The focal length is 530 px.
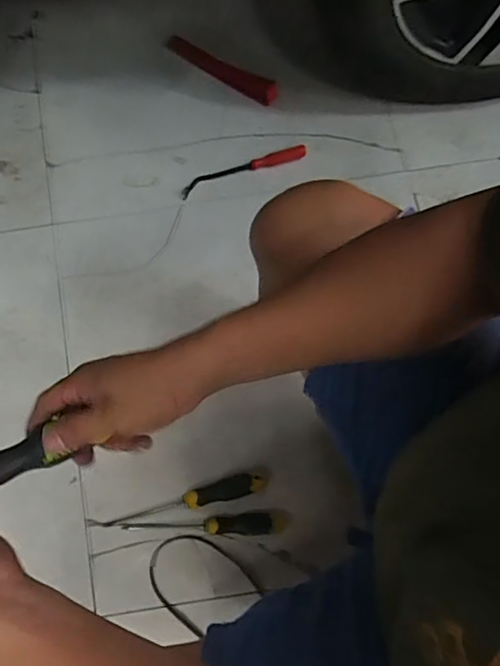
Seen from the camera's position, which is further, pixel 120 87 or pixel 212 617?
pixel 120 87

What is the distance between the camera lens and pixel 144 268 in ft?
2.750

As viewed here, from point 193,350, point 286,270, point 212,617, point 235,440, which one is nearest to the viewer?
point 193,350

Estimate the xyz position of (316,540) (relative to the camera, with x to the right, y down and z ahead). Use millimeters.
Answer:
(84, 292, 772)

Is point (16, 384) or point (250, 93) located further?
point (250, 93)

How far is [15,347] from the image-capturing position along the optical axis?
78.2cm

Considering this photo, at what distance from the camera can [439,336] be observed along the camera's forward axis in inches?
16.58

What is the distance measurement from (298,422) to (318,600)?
0.353m

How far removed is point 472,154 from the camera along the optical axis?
98.9cm

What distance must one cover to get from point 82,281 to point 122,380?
51.6 centimetres

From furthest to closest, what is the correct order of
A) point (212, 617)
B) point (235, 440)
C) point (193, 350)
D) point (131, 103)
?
point (131, 103) → point (235, 440) → point (212, 617) → point (193, 350)

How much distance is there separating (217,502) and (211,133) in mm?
612

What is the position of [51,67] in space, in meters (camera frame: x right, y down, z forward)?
(-0.394, -0.521, 0.974)

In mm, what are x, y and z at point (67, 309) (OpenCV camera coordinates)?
(-296, -39, 802)

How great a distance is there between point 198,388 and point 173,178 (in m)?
0.609

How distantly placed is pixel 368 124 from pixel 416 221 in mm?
634

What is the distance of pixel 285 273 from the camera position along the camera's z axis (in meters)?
0.462

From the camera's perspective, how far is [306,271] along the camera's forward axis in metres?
0.456

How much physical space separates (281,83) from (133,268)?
0.435m

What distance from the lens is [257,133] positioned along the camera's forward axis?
3.052ft

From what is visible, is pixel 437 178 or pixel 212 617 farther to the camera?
pixel 437 178

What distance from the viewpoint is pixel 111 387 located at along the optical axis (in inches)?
13.76

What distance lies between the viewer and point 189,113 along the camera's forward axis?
92.3 centimetres
